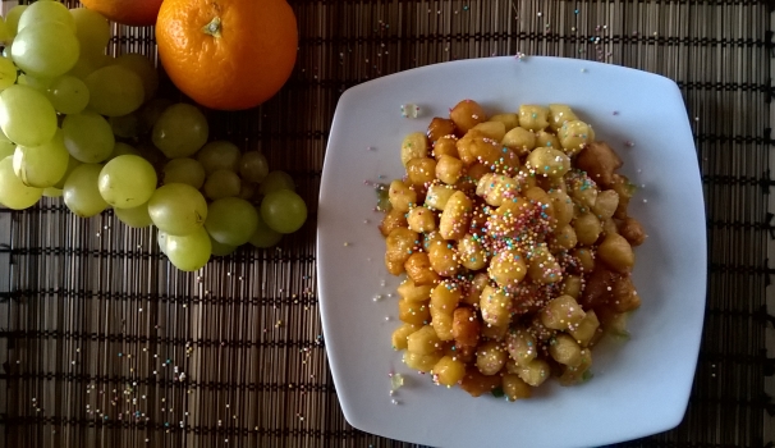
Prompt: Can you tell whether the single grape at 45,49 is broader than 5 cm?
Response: Nope.

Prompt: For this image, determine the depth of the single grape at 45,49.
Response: Roughly 35.5 cm.

